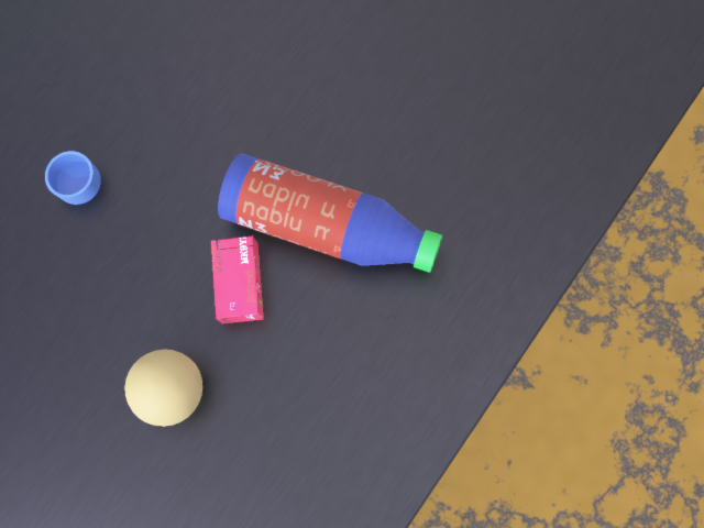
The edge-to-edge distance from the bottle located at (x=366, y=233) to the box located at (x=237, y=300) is 0.5 cm.
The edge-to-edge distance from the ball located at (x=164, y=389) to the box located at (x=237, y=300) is 3.5 cm.
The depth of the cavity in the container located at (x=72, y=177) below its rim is 1.7 cm.
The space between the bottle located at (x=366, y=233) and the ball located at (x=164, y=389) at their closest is 10.9 cm.
